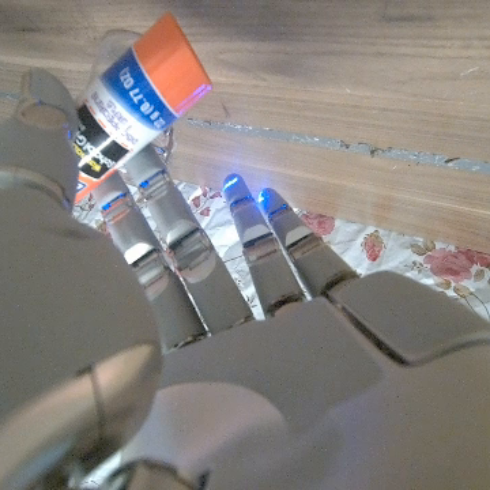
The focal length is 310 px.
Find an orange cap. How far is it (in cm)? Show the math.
Pixel: (169, 60)
Endpoints: (151, 78), (193, 51)
Apparent span = √((193 - 151)² + (78 - 51)²) = 50 px
Real span ≈ 1.6 cm
Depth = focal length × real span / apparent span = 310 × 1.6 / 50 = 9.9 cm
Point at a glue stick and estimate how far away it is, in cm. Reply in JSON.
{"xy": [144, 90], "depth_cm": 10.2}
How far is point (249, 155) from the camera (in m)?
0.371
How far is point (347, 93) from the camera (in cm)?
20.8
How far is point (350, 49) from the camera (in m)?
0.172
